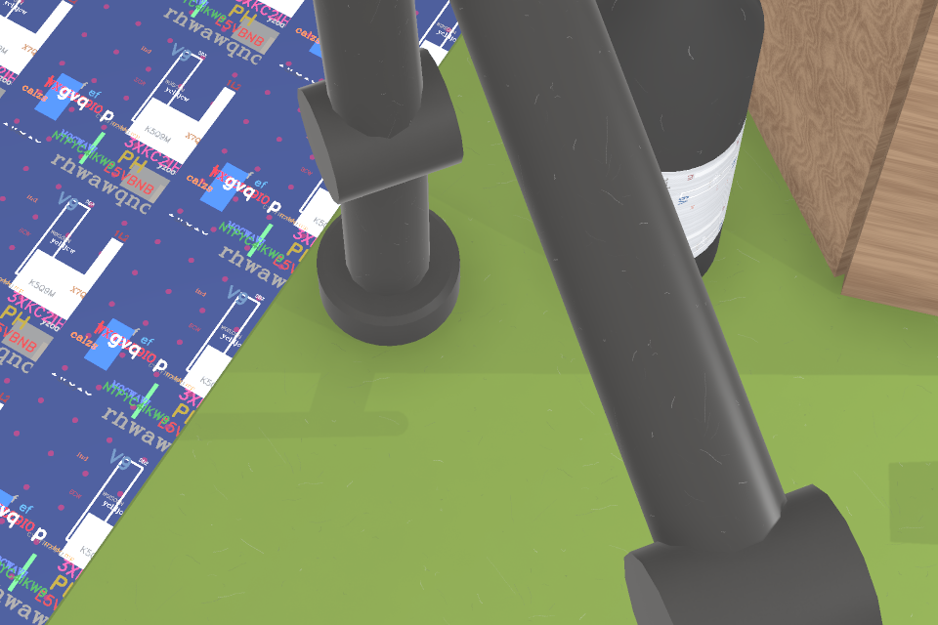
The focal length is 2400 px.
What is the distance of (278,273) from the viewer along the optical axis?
2.08 metres

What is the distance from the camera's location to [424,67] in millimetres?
1206

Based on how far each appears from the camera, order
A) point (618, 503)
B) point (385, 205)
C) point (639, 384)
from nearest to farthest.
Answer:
1. point (639, 384)
2. point (385, 205)
3. point (618, 503)

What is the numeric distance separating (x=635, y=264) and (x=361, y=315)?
563 millimetres

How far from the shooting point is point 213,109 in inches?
84.69

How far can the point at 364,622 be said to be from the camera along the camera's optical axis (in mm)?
1309

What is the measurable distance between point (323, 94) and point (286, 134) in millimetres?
944

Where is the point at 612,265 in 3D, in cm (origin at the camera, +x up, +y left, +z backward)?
(1.6, -4.8, -80.1)

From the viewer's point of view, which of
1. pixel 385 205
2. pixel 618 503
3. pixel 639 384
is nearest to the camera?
pixel 639 384

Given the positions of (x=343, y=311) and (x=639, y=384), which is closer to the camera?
(x=639, y=384)

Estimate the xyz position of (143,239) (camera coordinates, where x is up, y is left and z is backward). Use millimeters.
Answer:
(64, 284, -2095)

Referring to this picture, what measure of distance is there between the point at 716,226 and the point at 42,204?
3.020ft

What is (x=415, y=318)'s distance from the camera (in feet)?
4.43

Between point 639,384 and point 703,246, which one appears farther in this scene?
point 703,246

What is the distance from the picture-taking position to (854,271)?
1.36m

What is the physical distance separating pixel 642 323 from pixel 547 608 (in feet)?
1.77

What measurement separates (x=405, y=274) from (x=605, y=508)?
17.1 centimetres

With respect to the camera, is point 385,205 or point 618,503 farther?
point 618,503

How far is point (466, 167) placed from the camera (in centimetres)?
142.9

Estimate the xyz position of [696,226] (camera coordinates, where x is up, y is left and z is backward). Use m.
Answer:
(0.048, -0.125, -1.320)

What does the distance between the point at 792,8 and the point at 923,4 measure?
180 millimetres

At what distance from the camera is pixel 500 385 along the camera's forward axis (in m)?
1.37

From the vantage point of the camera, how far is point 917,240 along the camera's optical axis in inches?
51.66
